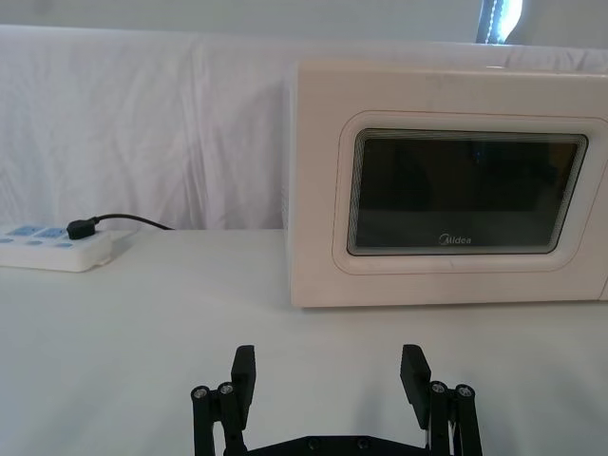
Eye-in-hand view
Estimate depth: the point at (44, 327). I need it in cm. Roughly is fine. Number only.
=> 37
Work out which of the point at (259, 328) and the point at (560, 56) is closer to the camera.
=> point at (259, 328)
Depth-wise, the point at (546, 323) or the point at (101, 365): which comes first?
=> point at (101, 365)
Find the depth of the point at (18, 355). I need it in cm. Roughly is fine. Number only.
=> 33
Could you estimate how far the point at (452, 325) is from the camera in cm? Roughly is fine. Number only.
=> 39
